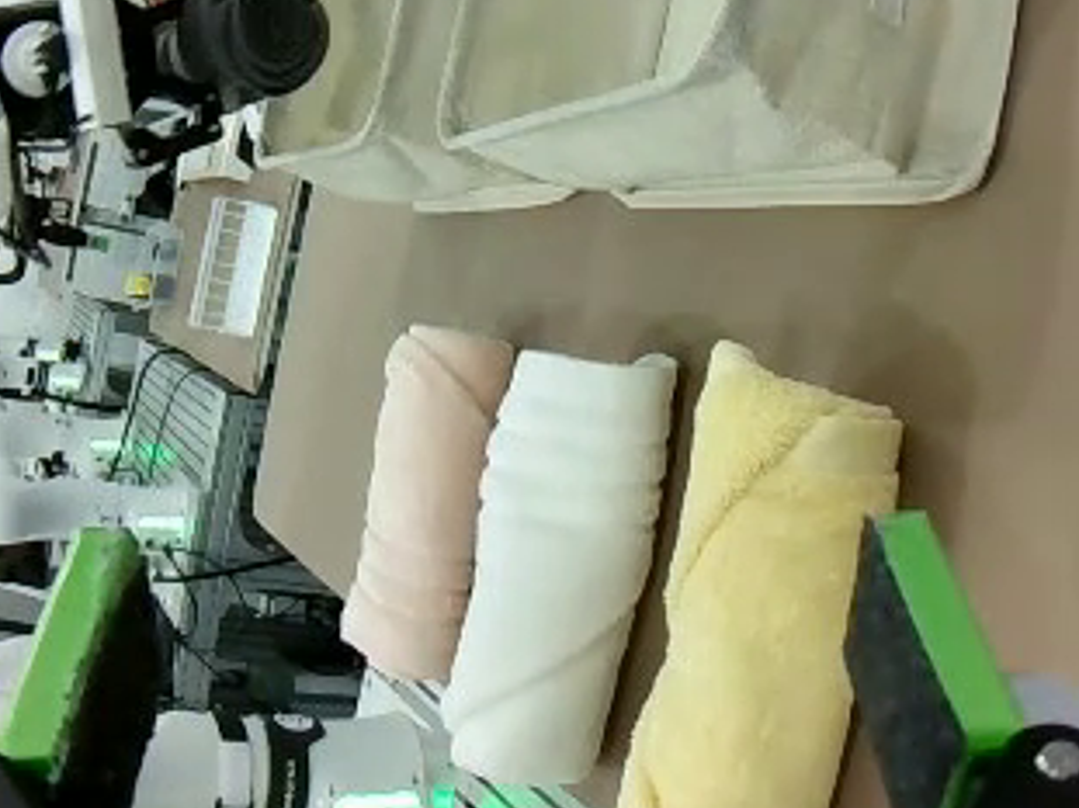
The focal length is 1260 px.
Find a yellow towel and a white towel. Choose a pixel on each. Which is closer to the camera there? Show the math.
Yellow towel: pixel (744, 723), depth ≈ 42.2 cm
White towel: pixel (581, 435), depth ≈ 57.3 cm
Comparison: 42.2 < 57.3
Closer: yellow towel
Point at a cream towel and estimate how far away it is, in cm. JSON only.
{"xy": [442, 376], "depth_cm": 72.7}
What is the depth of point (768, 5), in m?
0.410
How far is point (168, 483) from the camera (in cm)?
226.6
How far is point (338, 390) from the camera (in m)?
1.058
